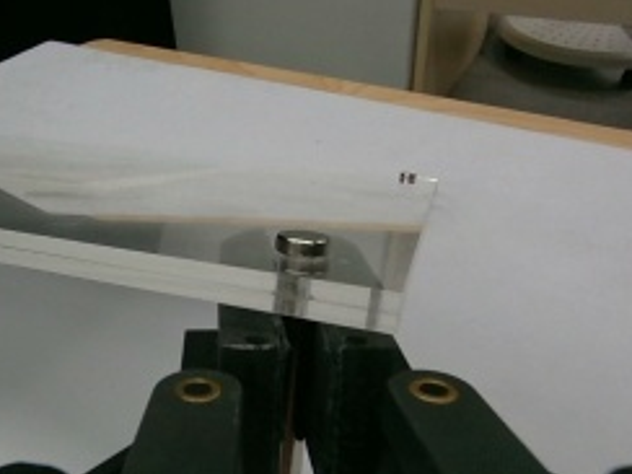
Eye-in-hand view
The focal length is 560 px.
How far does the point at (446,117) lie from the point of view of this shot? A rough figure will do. 37 cm
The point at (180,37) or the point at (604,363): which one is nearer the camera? the point at (604,363)
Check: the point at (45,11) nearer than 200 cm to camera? yep
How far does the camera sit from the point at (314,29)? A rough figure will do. 135 cm
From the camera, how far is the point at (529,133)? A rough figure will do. 36 cm
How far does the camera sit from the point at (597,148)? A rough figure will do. 34 cm
